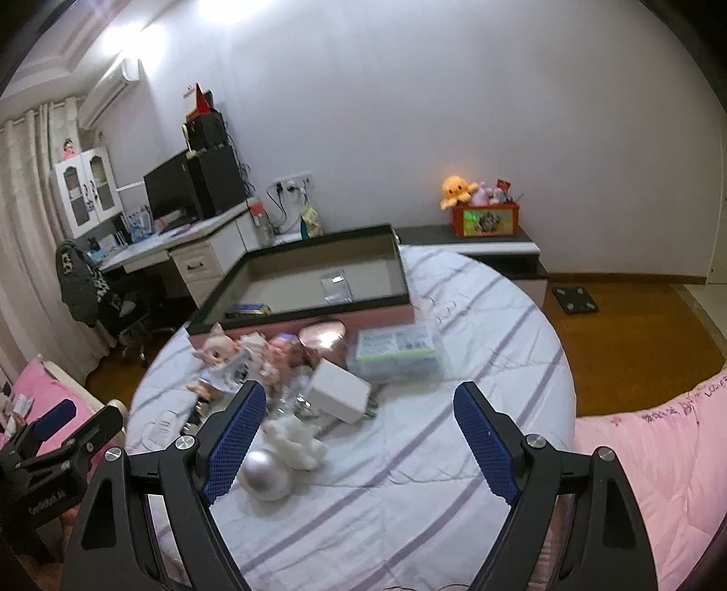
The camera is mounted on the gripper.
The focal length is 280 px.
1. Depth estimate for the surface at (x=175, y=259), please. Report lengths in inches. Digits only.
48.0
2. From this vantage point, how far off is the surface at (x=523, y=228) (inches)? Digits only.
52.9
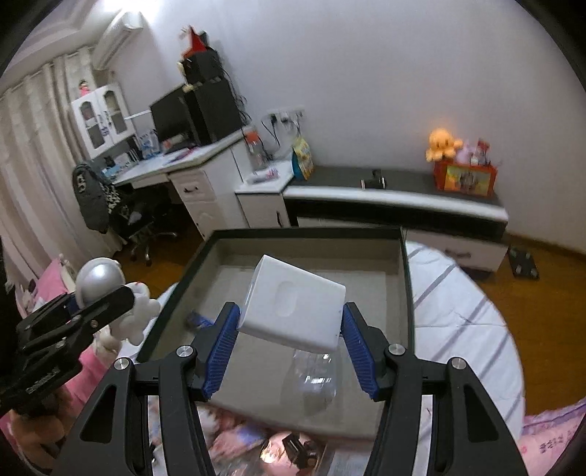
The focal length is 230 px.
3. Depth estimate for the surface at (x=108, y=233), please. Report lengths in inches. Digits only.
73.8
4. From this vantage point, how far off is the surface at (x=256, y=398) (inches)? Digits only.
7.7
